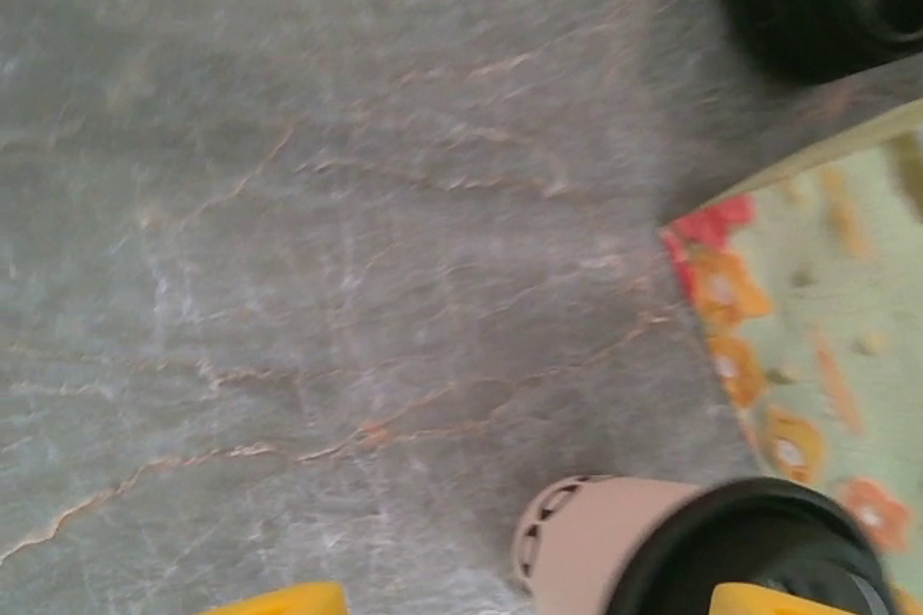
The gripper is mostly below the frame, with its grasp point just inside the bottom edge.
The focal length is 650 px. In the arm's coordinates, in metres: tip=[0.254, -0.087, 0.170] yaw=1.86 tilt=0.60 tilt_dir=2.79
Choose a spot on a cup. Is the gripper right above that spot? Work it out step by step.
Cup: at (619, 556)
Spot straight below the gripper: (369, 475)
Error right in the picture ≈ 0.051 m
Error up in the picture ≈ -0.012 m
Picture right, in the arm's axes = (cos(yaw), sin(yaw)) = (cos(1.86), sin(1.86)) = (-0.285, 0.958)
Picture up, in the arm's axes = (-sin(yaw), cos(yaw)) = (-0.958, -0.285)
Move = error right · picture right + error up · picture up = 0.051 · (-0.285, 0.958) + (-0.012) · (-0.958, -0.285) = (-0.003, 0.052) m
Target = tip + move = (0.254, -0.087) + (-0.003, 0.052) = (0.251, -0.035) m
Length of the move = √((-0.003)² + 0.052²) = 0.052 m
Lined up (within 0.02 m)? 0.052 ≥ 0.02, so no
